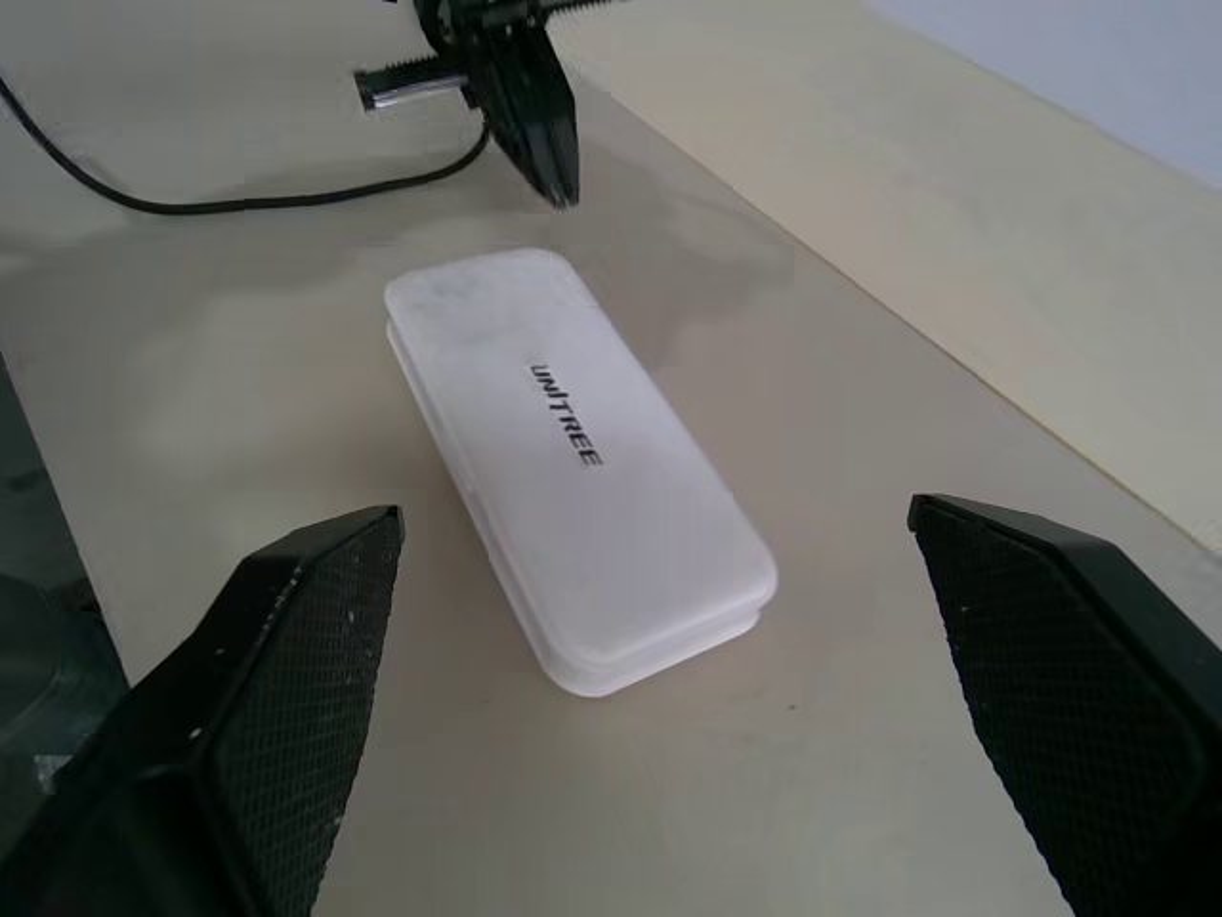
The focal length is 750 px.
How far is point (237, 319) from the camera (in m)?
0.308
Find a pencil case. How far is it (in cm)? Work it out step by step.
Position in the image: (579, 472)
Edges: (466, 504), (672, 408)
Apparent size = sqrt((672 - 466)**2 + (504 - 408)**2) = 227 px
Actual size ~ 8.5 cm
Depth = focal length * actual size / apparent size = 750 * 8.5 / 227 = 28.1 cm
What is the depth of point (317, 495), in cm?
26.2
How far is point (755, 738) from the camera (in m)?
0.232
